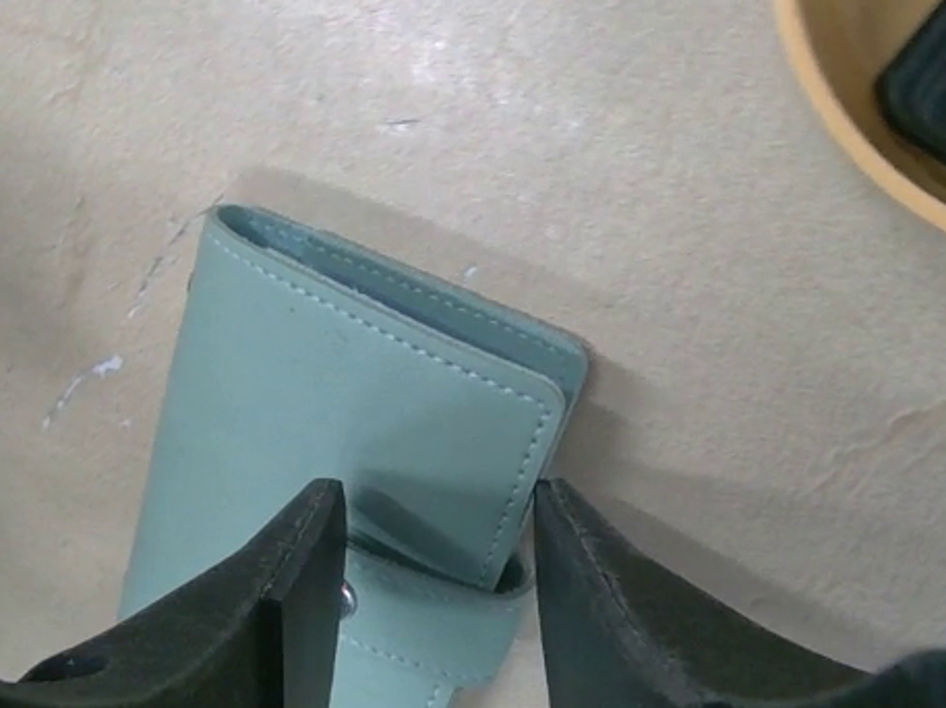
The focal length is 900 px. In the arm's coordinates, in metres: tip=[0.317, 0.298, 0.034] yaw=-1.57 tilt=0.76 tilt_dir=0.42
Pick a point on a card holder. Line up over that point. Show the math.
Card holder: at (367, 379)
Where the gripper would land: (445, 489)
Gap right in the image ~ -0.014 m
Gap up in the image ~ 0.018 m
Image right, in the arm's axes = (cos(yaw), sin(yaw)) = (cos(-1.57), sin(-1.57)) = (0.001, -1.000)
Image up, in the arm's axes = (-sin(yaw), cos(yaw)) = (1.000, 0.001)
Move = gap right * image right + gap up * image up = -0.014 * (0.001, -1.000) + 0.018 * (1.000, 0.001) = (0.018, 0.014) m
New position = tip + move = (0.317, 0.298) + (0.018, 0.014) = (0.335, 0.312) m
Distance to move = sqrt(0.018**2 + 0.014**2) = 0.023 m
Lined up before the move (within 0.02 m)? 0.023 >= 0.02, so no
